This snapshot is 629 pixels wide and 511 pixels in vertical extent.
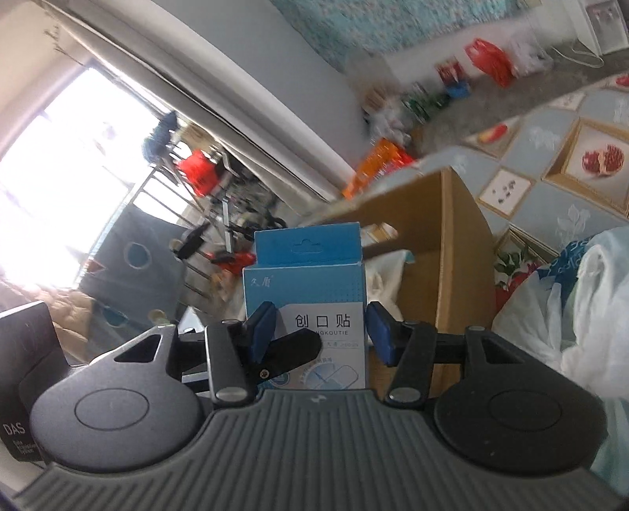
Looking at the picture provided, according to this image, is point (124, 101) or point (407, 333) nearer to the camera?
point (407, 333)

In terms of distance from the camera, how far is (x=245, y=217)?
7.741ft

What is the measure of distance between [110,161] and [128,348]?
3093 millimetres

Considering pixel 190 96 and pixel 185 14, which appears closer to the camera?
pixel 185 14

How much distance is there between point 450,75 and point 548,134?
1467mm

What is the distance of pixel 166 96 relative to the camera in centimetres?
150.0

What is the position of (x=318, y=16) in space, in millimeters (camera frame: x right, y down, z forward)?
(-5, -1481, 1498)

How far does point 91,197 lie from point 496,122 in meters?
3.159

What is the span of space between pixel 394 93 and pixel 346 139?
19.36 inches

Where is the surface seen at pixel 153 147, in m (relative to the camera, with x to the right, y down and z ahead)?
(-1.474, -0.850, 2.224)

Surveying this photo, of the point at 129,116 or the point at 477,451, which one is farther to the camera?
the point at 129,116

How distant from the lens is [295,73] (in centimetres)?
163.5

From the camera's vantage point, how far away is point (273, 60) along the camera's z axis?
1536mm

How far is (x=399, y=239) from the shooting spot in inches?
15.24

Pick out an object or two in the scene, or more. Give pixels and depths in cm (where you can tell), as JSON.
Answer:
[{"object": "open cardboard box", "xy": [452, 244], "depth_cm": 23.2}, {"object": "white plastic bag", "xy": [582, 315]}]

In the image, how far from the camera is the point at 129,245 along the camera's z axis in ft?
6.824

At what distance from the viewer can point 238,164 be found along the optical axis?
215.4 centimetres

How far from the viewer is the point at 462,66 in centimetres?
140.6
